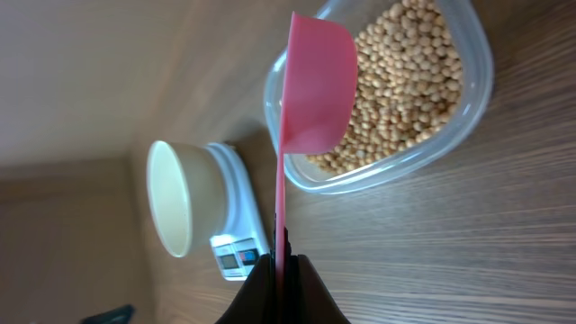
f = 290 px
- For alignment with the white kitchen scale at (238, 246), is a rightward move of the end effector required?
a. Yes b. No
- b. No
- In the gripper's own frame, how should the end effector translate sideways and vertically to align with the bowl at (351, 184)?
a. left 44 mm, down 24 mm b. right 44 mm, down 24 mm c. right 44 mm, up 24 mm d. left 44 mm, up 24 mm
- b. right 44 mm, down 24 mm
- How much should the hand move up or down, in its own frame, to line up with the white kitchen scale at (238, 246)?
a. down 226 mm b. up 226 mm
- a. down 226 mm
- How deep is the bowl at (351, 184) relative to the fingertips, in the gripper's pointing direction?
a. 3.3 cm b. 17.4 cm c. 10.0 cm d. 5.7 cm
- c. 10.0 cm
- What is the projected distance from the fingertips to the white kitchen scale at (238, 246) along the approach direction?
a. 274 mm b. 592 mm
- a. 274 mm
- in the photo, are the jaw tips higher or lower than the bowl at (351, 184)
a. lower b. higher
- a. lower
